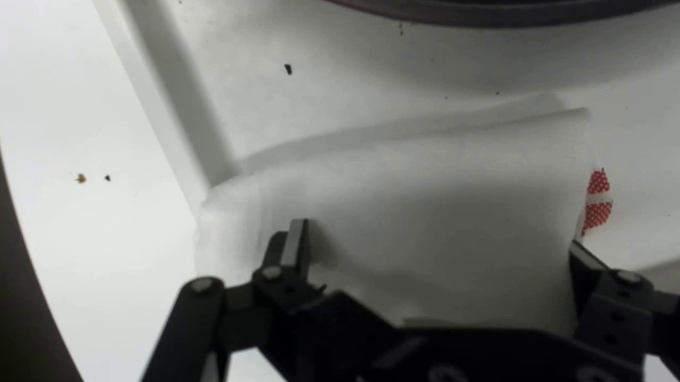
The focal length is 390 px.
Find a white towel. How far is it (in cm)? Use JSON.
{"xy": [442, 210], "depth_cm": 15.2}
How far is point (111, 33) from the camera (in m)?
0.158
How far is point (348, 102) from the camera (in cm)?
17.6
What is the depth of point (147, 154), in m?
0.193
